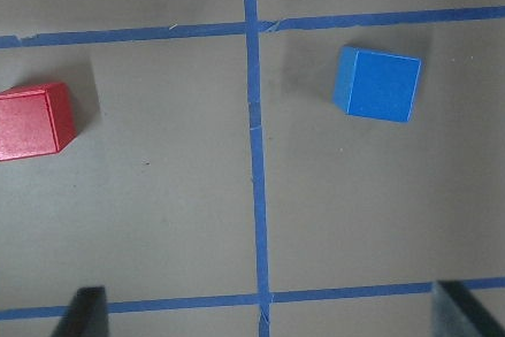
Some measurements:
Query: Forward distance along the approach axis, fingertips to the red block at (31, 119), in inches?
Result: 9.2
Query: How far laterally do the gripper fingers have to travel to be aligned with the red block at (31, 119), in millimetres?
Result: left: 155
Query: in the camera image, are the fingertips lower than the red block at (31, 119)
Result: yes
